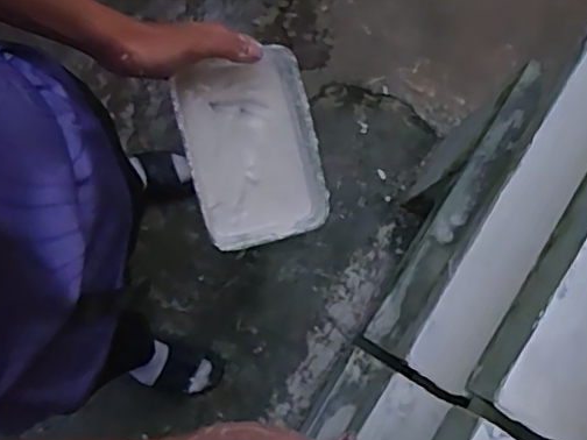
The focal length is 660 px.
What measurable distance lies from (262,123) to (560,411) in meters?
0.348

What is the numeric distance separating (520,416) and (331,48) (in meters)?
1.279

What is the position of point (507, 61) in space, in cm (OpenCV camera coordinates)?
(52.7, -39.2, 161.0)

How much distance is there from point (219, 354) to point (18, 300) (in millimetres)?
1017

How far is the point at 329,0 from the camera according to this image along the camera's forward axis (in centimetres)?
161.3

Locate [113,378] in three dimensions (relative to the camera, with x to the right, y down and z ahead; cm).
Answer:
(-37.1, 32.8, 138.1)

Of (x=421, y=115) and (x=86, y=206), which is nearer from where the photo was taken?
(x=86, y=206)

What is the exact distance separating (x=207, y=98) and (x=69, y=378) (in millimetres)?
272

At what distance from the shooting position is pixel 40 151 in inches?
19.42

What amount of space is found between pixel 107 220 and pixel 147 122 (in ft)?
3.267

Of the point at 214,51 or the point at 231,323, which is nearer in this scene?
the point at 214,51

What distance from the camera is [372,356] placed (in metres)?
1.009

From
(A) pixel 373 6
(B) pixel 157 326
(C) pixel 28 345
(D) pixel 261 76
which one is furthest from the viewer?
(A) pixel 373 6

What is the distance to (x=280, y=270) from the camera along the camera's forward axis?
1511 millimetres

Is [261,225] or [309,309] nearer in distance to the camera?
[261,225]

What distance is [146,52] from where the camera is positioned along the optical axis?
0.536 metres

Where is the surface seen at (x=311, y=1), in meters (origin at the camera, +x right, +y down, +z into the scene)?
(0.044, -0.531, 1.605)

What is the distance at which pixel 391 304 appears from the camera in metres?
1.009

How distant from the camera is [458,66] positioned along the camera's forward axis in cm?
160.6

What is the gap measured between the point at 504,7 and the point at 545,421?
4.577 feet

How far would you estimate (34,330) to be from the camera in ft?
1.615

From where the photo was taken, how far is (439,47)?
162.2 cm

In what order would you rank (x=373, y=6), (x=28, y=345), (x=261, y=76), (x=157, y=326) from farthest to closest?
1. (x=373, y=6)
2. (x=157, y=326)
3. (x=261, y=76)
4. (x=28, y=345)
